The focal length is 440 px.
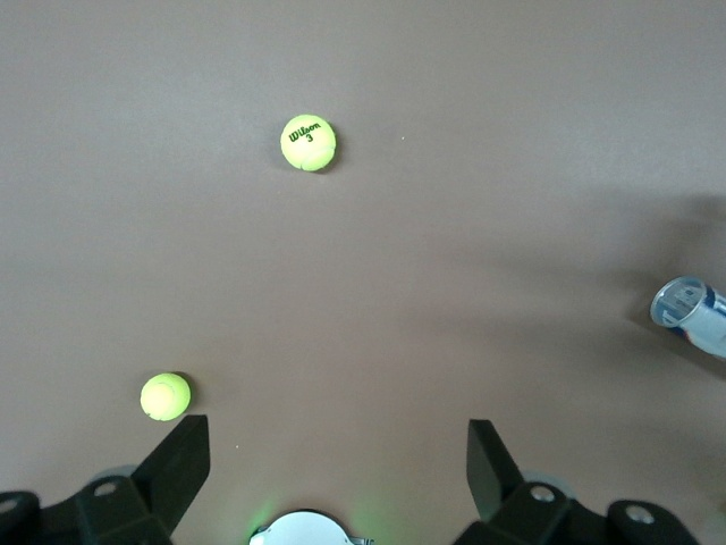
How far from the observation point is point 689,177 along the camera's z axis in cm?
58.6

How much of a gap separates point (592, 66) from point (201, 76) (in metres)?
0.512

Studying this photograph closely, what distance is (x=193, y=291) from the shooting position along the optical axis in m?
0.648

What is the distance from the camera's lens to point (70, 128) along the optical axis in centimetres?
60.4

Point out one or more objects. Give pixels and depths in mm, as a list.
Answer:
- can (693,317): 561 mm

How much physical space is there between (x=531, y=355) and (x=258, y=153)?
0.487 meters

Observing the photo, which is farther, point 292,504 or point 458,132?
point 292,504

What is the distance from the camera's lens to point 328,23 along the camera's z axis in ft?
1.844

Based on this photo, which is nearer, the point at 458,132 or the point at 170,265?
the point at 458,132

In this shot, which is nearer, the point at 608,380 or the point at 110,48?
the point at 110,48

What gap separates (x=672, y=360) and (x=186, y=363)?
2.384ft

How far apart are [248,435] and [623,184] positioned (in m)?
0.662

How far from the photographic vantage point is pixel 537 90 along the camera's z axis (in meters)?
0.570

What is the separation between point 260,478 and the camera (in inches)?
28.03

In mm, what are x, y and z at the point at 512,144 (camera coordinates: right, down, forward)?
(195, -177, 586)

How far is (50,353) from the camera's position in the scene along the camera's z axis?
67.9 cm

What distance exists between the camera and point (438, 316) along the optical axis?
2.102ft

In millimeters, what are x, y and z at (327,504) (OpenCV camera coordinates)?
(-64, 372, 717)
